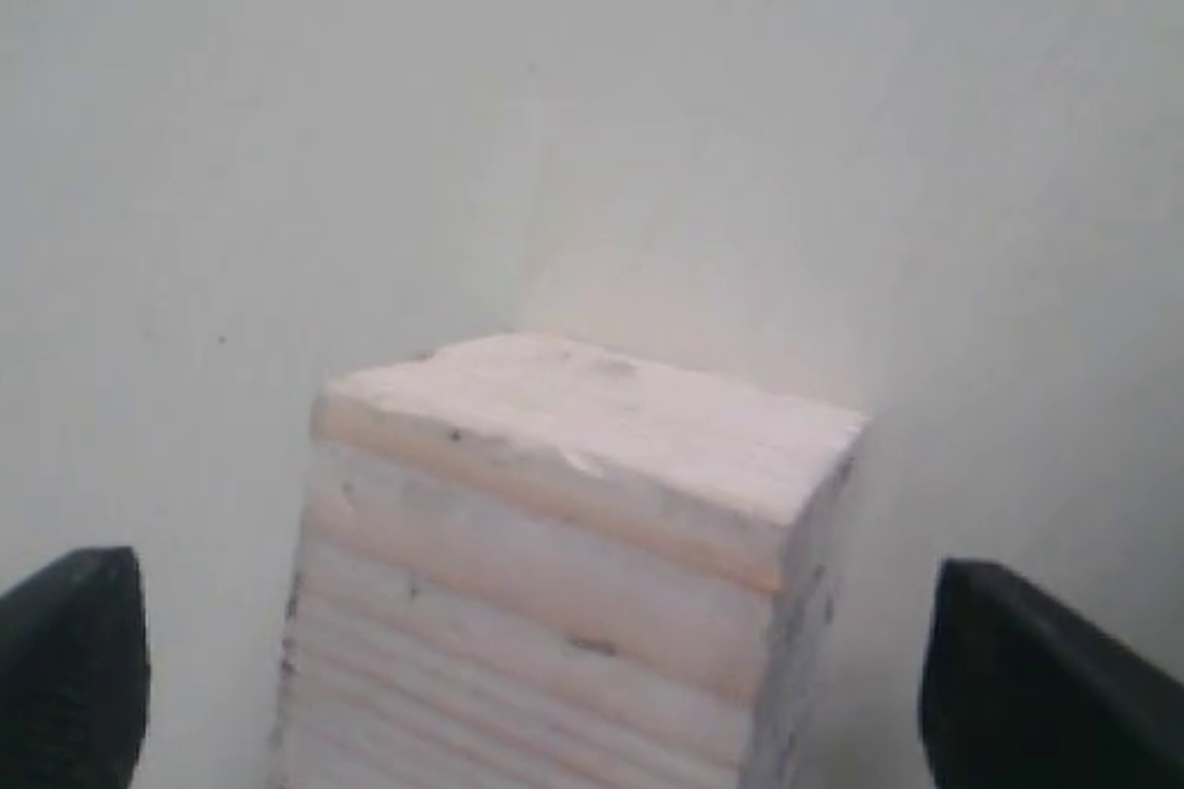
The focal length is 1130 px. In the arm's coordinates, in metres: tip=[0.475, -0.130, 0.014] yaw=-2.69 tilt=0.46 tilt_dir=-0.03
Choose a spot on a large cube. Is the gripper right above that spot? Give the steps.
Large cube: pixel (565, 605)
Spot straight below the gripper: (552, 637)
Error right in the image: about 0.006 m
Error up in the image: about 0.009 m
Image right, in the arm's axes = (cos(yaw), sin(yaw)) = (cos(-2.69), sin(-2.69)) = (-0.900, -0.436)
Image up, in the arm's axes = (-sin(yaw), cos(yaw)) = (0.436, -0.900)
Move = error right * image right + error up * image up = 0.006 * (-0.900, -0.436) + 0.009 * (0.436, -0.900) = (-0.001, -0.011) m
Target = tip + move = (0.475, -0.130) + (-0.001, -0.011) = (0.474, -0.141) m
Length of the move = sqrt((-0.001)^2 + (-0.011)^2) = 0.011 m
Lined up (within 0.02 m)? 0.011 < 0.02, so yes
